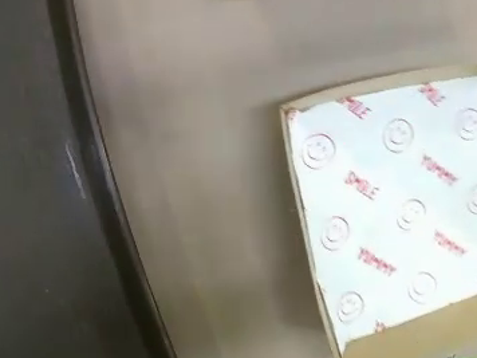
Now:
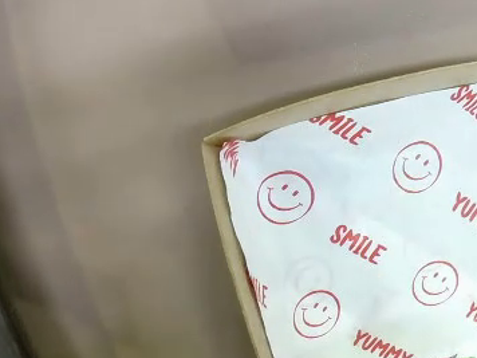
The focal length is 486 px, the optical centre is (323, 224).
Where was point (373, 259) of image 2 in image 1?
[370, 196]
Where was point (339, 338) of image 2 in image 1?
[349, 253]
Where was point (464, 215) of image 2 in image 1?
[429, 169]
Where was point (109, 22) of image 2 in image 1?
[203, 33]
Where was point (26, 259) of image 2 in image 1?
[128, 195]
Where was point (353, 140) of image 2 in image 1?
[360, 115]
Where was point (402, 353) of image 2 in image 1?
[390, 267]
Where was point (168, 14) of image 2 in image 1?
[243, 31]
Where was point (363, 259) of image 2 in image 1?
[365, 196]
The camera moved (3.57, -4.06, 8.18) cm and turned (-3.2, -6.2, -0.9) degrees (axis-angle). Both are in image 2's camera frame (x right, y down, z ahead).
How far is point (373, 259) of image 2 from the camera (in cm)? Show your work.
In image 1: (370, 196)
Lens distortion: small
With the camera's turn undone = (370, 196) rotated by (3.2, 6.2, 0.9) degrees = (425, 169)
Disparity in y = 169 − 259 = -90 px
Pixels from centre = 169 − 224 = -55 px
Depth = (focal length × move down − pixels from centre × move ahead) / disparity = (486 × (-4.06) − (-55) × 8.18) / (-90) = (-1973.16 − (-449.9)) / (-90) = -1523.26 / (-90) = 16.9 cm
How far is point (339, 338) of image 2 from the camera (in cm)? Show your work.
In image 1: (349, 253)
Lens distortion: small
With the camera's turn undone = (349, 253) rotated by (3.2, 6.2, 0.9) degrees = (402, 227)
Disparity in y = 227 − 338 = -111 px
Pixels from centre = 227 − 224 = 3 px
Depth = (focal length × move down − pixels from centre × move ahead) / disparity = (486 × (-4.06) − 3 × 8.18) / (-111) = (-1973.16 − 24.54) / (-111) = -1997.7 / (-111) = 18.0 cm
